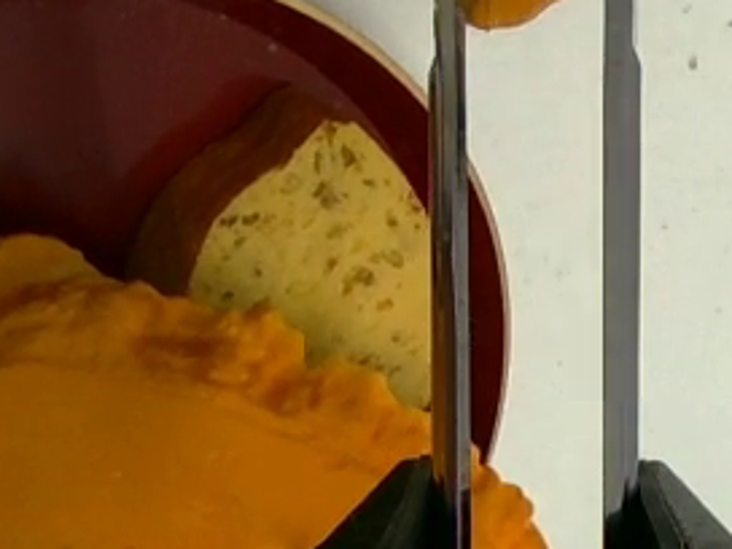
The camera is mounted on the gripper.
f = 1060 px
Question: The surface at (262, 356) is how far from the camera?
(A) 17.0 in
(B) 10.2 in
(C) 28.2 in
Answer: (B) 10.2 in

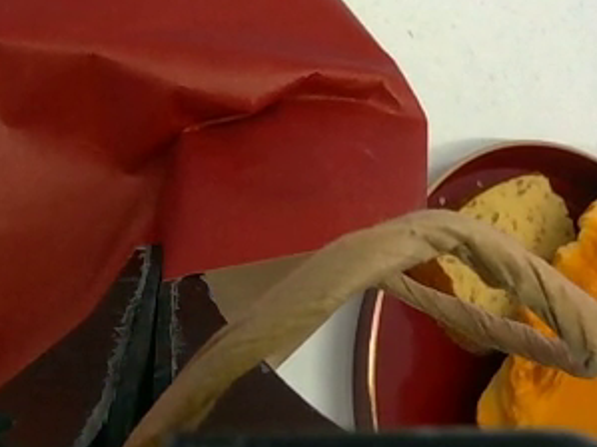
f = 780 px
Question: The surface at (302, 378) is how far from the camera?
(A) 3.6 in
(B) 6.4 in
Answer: (A) 3.6 in

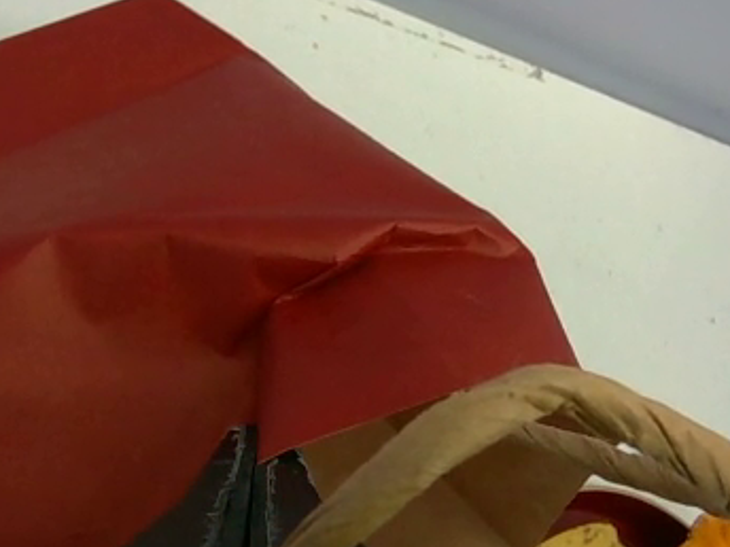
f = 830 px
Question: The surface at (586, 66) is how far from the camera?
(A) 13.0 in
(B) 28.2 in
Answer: (B) 28.2 in

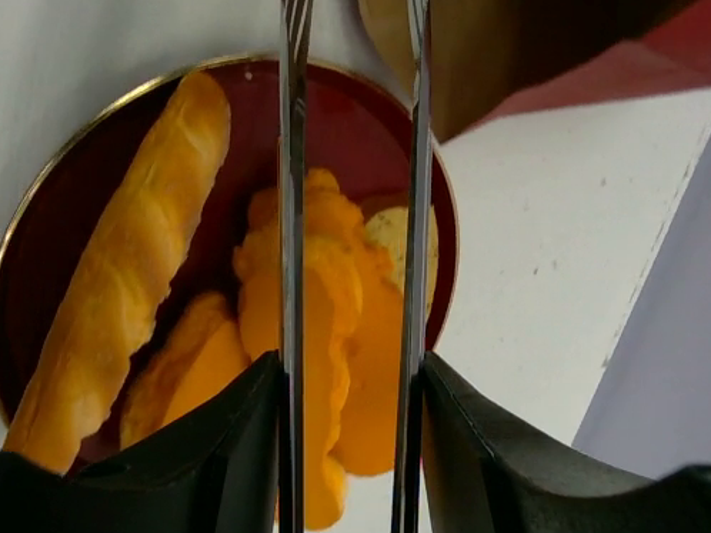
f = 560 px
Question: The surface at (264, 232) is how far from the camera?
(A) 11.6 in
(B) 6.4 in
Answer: (A) 11.6 in

